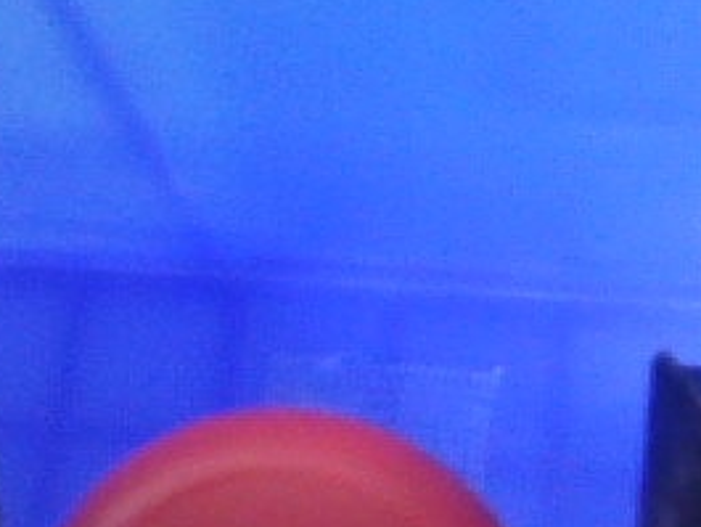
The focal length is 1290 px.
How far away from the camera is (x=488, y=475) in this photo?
16.8cm

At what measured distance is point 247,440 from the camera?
9.9 centimetres

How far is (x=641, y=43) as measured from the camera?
0.329 feet

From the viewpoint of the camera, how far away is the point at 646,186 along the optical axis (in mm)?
126

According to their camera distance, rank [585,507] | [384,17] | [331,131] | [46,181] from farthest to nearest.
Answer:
[585,507] > [46,181] > [331,131] > [384,17]

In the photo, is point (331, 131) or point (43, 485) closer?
point (331, 131)

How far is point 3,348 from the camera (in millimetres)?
176

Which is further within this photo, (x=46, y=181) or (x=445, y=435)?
(x=445, y=435)

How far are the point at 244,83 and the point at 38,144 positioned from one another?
1.23 inches

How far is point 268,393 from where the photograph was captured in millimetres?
171

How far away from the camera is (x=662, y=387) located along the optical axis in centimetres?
11.5

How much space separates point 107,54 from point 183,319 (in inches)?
2.68

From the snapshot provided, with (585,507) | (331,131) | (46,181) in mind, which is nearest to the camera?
(331,131)

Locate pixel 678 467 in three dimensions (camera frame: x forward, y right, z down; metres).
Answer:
(0.111, 0.027, 0.017)

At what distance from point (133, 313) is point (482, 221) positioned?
0.057 meters

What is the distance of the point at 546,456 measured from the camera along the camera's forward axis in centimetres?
16.7

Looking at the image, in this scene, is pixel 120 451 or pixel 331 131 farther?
pixel 120 451

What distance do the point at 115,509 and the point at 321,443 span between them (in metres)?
0.016

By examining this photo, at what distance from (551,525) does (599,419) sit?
14 millimetres

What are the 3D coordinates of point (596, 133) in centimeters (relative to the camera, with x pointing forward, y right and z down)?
(11.5, 2.2, -1.2)

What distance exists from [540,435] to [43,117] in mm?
77

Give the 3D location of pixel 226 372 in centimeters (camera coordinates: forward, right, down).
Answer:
(17.3, -1.6, 1.4)

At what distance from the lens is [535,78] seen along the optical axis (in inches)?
4.21
